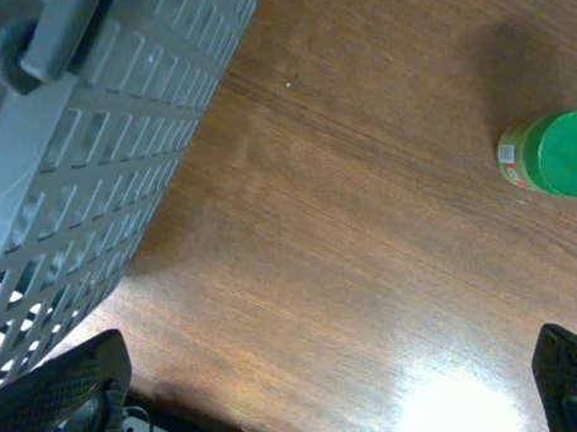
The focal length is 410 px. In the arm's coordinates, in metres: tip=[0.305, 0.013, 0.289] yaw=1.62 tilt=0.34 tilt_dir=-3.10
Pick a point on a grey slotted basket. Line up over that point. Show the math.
Grey slotted basket: pixel (89, 138)
Where the gripper would land: (334, 205)
Gap right in the image ≈ -0.110 m
Gap up in the image ≈ 0.052 m
Image right, in the arm's axes = (cos(yaw), sin(yaw)) = (cos(1.62), sin(1.62)) = (-0.049, 0.999)
Image up, in the arm's axes = (-sin(yaw), cos(yaw)) = (-0.999, -0.049)
Move = gap right × image right + gap up × image up = -0.110 × (-0.049, 0.999) + 0.052 × (-0.999, -0.049) = (-0.047, -0.112) m
New position = tip + move = (0.305, 0.013) + (-0.047, -0.112) = (0.258, -0.099) m
Distance to move = √((-0.047)² + (-0.112)²) = 0.121 m
Lined up to begin with (within 0.02 m)? 0.121 ≥ 0.02, so no
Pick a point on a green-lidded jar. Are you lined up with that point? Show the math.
Green-lidded jar: pixel (563, 152)
Where the gripper would land: (334, 205)
Gap right in the image ≈ 0.170 m
Gap up in the image ≈ 0.050 m
Image right, in the arm's axes = (cos(yaw), sin(yaw)) = (cos(1.62), sin(1.62)) = (-0.049, 0.999)
Image up, in the arm's axes = (-sin(yaw), cos(yaw)) = (-0.999, -0.049)
Move = gap right × image right + gap up × image up = 0.170 × (-0.049, 0.999) + 0.050 × (-0.999, -0.049) = (-0.058, 0.167) m
New position = tip + move = (0.305, 0.013) + (-0.058, 0.167) = (0.247, 0.180) m
Distance to move = √((-0.058)² + 0.167²) = 0.177 m
Lined up (within 0.02 m)? 0.177 ≥ 0.02, so no
